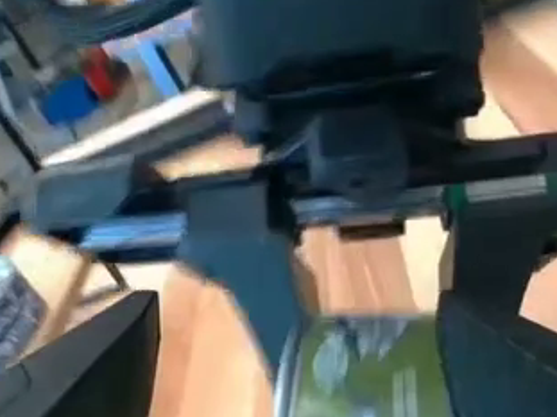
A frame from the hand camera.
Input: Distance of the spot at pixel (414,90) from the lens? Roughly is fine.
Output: The camera is 13 cm from the spot at pixel (414,90).
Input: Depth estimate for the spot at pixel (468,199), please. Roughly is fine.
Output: Approximately 14 cm.
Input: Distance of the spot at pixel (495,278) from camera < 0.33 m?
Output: Yes.
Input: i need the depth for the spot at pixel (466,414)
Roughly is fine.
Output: Roughly 10 cm from the viewpoint.
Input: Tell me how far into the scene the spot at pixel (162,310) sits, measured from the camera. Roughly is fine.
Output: Somewhere near 38 cm.
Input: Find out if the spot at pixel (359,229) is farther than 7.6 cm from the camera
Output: Yes.
